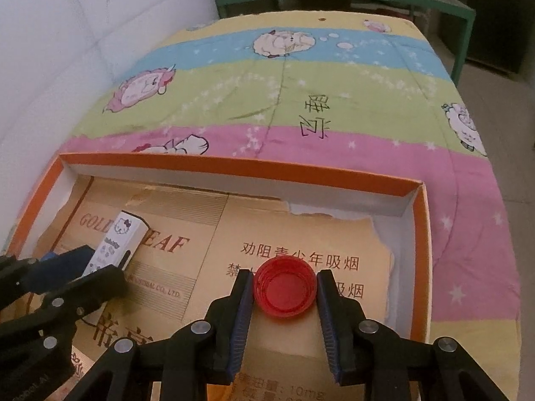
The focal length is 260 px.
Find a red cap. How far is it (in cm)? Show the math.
Pixel: (285, 283)
Opposite edges: (285, 255), (285, 317)
Span in the image = 317 - 255 = 62 px
Real span ≈ 2.9 cm
Distance = focal length × real span / span in the image = 260 × 2.9 / 62 = 12.2 cm
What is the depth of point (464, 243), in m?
0.13
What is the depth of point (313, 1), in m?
1.07
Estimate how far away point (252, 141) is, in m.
0.19
